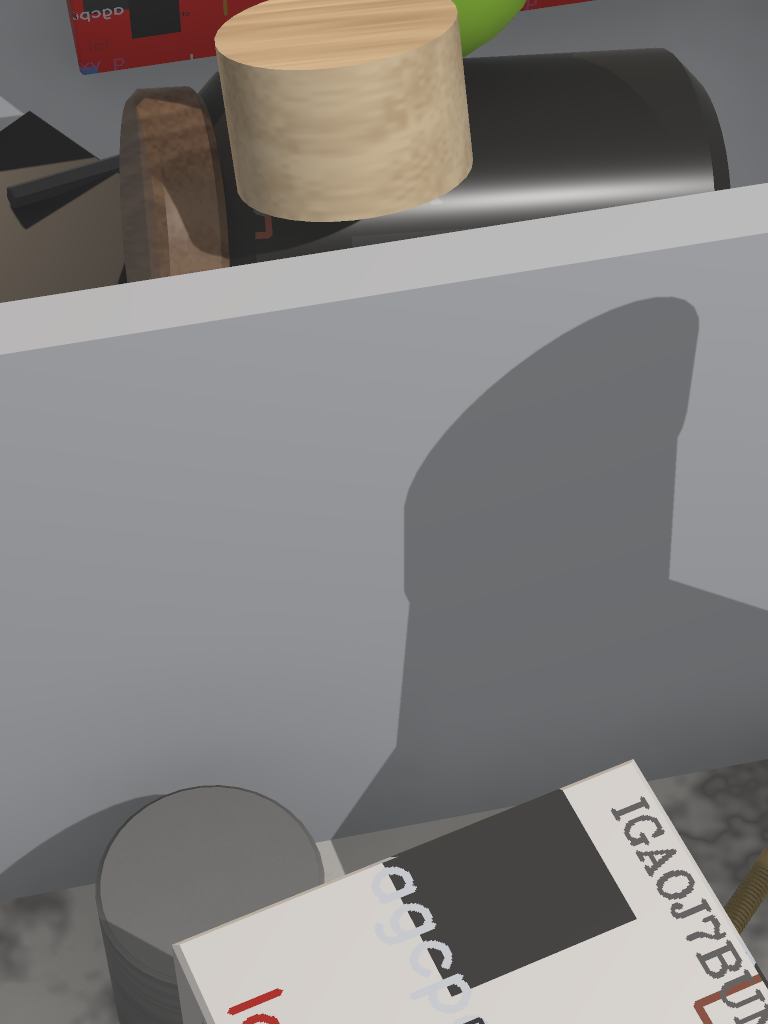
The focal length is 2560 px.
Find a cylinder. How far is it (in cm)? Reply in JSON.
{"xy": [344, 106], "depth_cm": 49.0}
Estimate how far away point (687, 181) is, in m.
0.557
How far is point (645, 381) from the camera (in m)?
0.442
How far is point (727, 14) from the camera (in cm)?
69.5
